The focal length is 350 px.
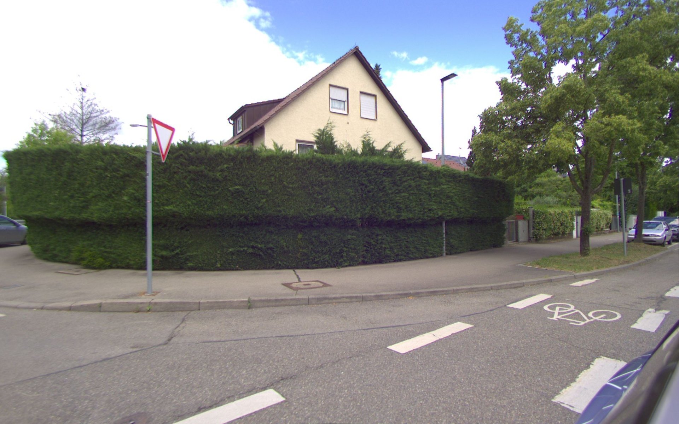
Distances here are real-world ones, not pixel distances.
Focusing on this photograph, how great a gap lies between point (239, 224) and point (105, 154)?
350 cm

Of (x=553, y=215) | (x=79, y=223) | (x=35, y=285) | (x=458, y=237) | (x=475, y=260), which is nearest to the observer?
(x=35, y=285)

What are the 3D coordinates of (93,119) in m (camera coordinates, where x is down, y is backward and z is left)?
(-8.79, -36.26, 24.97)

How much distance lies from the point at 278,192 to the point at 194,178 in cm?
191

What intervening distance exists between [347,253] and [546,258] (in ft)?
21.1

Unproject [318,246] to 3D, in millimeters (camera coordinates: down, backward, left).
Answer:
(953, -9036, 415)

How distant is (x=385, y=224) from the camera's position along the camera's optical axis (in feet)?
33.9

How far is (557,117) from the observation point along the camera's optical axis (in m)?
12.2

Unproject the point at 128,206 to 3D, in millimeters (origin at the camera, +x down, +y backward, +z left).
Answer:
(-42, -8177, 4803)

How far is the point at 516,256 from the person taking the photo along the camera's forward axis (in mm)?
12005

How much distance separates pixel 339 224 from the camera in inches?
372

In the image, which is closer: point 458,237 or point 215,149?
point 215,149

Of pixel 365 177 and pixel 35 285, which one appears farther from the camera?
pixel 365 177

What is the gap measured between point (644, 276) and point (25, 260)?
53.2 ft

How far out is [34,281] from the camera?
744cm

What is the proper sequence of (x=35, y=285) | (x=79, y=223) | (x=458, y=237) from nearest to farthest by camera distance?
(x=35, y=285) < (x=79, y=223) < (x=458, y=237)

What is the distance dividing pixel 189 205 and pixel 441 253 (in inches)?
327

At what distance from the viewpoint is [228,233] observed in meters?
8.49

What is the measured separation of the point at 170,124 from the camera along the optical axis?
22.6 feet

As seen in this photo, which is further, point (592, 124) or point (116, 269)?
point (592, 124)

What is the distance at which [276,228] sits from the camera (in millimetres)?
8793

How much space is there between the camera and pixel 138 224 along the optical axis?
8.60 meters

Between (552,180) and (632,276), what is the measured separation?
990 inches
